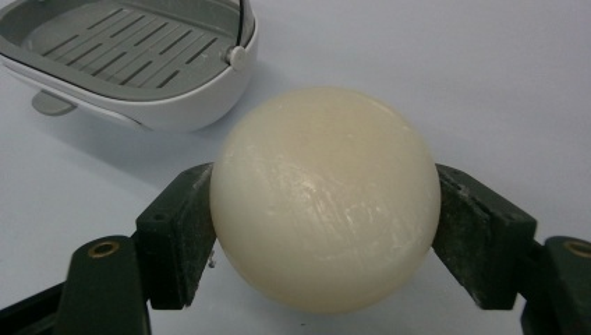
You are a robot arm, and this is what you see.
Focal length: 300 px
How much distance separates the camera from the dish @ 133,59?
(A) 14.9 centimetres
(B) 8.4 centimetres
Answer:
A
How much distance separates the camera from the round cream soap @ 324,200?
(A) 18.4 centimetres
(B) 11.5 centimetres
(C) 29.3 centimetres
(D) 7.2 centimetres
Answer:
D
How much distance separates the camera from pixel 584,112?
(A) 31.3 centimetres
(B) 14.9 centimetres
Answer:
B
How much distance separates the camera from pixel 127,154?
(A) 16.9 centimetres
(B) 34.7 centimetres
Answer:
A
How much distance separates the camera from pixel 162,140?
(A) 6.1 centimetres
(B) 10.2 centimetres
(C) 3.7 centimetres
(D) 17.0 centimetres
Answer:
D
